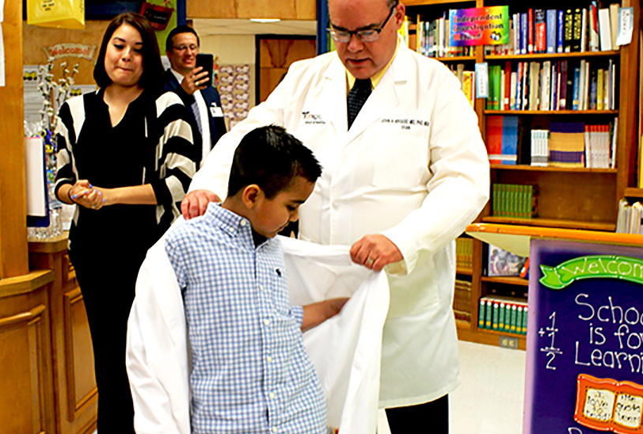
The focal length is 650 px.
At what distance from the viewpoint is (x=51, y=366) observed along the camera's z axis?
252 cm

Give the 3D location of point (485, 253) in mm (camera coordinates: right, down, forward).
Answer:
(1071, 240, 4244)

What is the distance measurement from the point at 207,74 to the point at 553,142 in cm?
217

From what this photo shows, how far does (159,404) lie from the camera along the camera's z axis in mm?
1312

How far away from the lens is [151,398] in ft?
4.30

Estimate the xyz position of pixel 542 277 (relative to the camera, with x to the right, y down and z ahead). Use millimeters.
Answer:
(603, 166, 1777)

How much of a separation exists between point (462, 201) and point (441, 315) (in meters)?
0.36

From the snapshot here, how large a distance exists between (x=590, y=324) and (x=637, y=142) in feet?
8.34

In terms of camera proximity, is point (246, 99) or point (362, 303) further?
point (246, 99)

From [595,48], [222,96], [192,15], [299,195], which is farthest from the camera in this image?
[222,96]

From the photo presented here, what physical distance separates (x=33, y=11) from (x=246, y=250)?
1994 millimetres

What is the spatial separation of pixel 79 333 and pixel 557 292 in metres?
1.91

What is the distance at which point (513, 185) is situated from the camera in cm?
426

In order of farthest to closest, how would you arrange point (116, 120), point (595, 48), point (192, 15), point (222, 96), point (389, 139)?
point (222, 96) > point (192, 15) > point (595, 48) > point (116, 120) > point (389, 139)

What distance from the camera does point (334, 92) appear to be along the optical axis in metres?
1.76

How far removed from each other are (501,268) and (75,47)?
3.37 meters

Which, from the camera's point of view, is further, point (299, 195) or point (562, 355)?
point (562, 355)

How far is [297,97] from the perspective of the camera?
6.04ft

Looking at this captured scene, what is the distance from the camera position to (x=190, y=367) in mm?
1418

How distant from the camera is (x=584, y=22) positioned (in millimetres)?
3819

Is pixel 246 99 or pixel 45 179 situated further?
pixel 246 99

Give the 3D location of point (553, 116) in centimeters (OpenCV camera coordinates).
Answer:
(150, -65, 421)

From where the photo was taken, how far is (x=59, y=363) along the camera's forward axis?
254 cm
